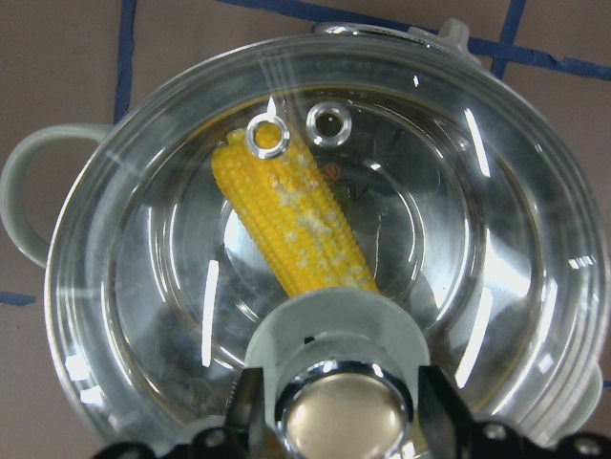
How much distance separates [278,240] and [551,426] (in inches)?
6.43

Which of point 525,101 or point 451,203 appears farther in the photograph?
point 451,203

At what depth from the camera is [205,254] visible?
27.1 centimetres

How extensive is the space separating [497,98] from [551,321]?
11.1cm

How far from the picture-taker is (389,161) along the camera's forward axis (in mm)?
265

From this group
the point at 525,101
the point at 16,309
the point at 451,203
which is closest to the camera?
the point at 525,101

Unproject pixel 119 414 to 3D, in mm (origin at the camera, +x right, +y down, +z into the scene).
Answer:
(-91, 89, 209)

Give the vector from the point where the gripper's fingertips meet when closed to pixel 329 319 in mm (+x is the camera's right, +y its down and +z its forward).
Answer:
(-4, -27, -4)

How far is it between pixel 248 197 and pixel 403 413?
0.418ft

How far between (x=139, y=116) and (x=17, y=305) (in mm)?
254

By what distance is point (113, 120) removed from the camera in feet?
0.974

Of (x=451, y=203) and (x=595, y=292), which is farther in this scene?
(x=451, y=203)

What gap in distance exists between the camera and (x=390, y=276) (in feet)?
1.001

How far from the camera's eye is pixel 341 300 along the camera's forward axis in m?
0.158

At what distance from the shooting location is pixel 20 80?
0.942ft

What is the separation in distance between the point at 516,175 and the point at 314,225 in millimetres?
99

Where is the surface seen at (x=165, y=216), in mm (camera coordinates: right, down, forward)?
(-77, -5, 232)

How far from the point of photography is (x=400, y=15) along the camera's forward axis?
0.918ft

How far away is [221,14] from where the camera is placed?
0.277m

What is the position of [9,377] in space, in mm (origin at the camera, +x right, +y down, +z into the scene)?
(-247, 123, 357)

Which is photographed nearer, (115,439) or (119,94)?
(115,439)

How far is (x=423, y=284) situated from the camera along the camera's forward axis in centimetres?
29.7

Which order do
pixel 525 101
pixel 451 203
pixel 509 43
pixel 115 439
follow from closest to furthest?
pixel 525 101
pixel 115 439
pixel 451 203
pixel 509 43

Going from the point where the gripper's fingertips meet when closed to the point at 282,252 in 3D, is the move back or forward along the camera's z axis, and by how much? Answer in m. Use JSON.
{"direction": "forward", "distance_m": 0.075}

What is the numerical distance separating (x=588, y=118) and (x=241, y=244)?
0.827 ft

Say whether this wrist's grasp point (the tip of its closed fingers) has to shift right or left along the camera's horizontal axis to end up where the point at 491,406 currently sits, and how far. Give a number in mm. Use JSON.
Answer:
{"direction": "right", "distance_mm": 83}

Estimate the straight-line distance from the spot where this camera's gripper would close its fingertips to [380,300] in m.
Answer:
0.036
